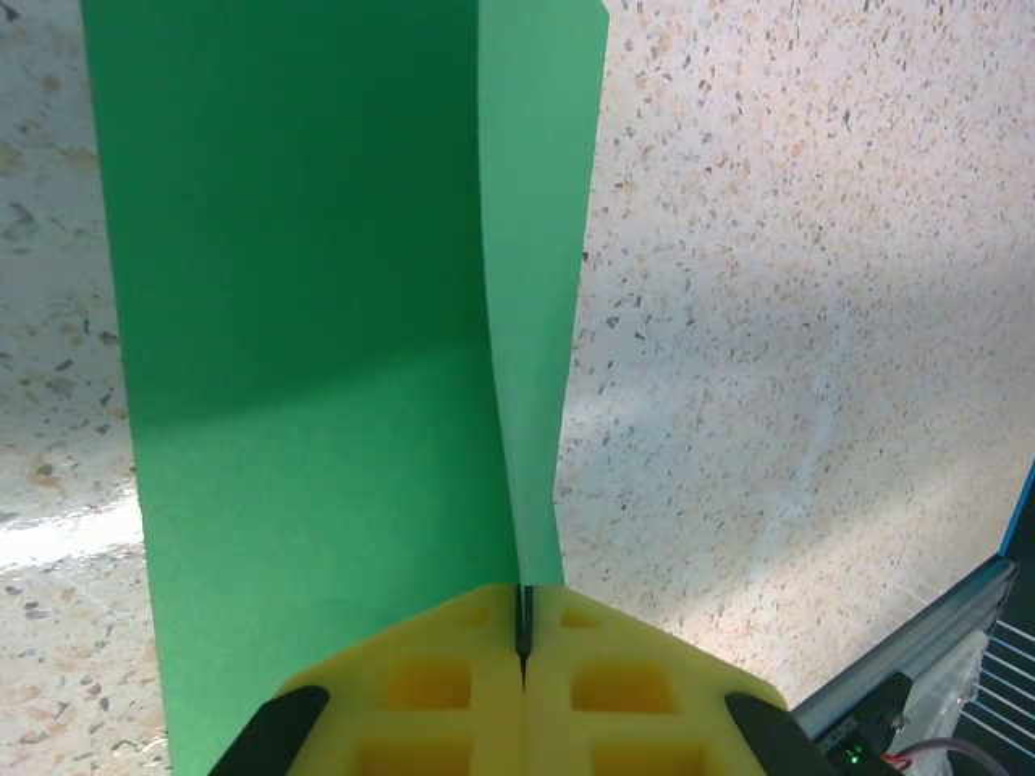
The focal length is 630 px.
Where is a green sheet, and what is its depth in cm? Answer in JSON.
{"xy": [299, 210], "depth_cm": 11.2}
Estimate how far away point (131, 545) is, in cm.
11.2
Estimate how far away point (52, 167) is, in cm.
8.9
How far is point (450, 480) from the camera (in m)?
0.149
